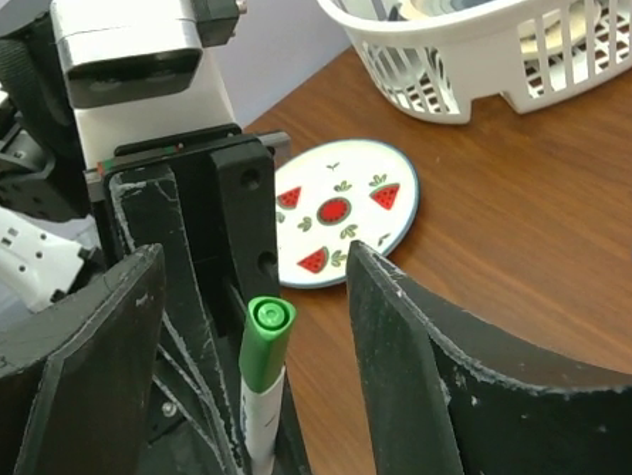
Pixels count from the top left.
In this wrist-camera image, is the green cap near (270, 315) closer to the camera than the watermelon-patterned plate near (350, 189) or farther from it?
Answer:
closer
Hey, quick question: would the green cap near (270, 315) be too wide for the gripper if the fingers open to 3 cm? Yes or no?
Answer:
no
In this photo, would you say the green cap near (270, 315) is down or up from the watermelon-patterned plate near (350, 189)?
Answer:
down
